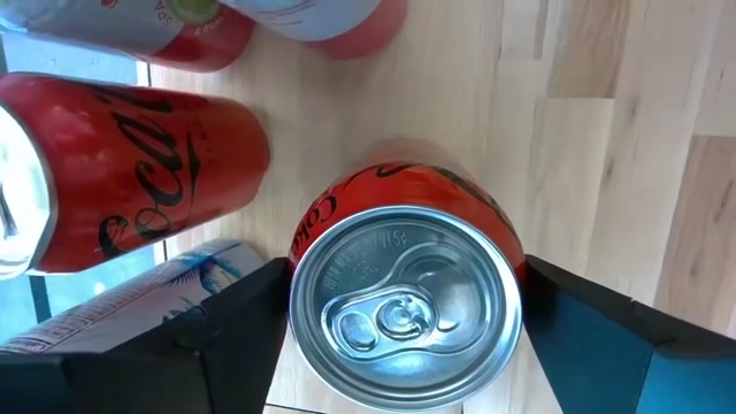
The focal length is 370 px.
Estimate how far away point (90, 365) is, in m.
0.039
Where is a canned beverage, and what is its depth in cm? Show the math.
Position in the image: (407, 254)
Endpoints: (317, 198), (495, 377)
Apparent size = sqrt((495 - 317)**2 + (377 - 198)**2) = 252 px
Actual size ~ 6.0 cm
Distance from the camera = focal length * actual size / apparent size = 370 * 6.0 / 252 = 8.8 cm
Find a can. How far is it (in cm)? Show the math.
Position in the image: (188, 35)
Endpoints: (33, 35), (251, 35)
Apparent size = 251 - 33 = 218 px
Actual size ~ 9.1 cm
Distance from the camera = focal length * actual size / apparent size = 370 * 9.1 / 218 = 15.4 cm
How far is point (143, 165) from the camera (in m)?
0.120
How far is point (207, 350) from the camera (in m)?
0.061
